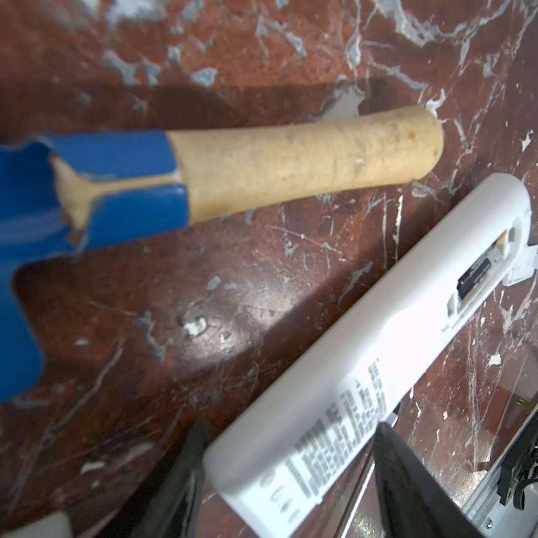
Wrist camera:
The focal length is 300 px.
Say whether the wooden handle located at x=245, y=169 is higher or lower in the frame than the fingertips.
higher

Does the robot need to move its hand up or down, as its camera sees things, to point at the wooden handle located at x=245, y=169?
up

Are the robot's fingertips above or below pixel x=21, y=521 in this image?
above

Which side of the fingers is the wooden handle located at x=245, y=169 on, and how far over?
0.8 centimeters to the left

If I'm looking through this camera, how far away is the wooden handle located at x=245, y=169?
6.4 centimeters

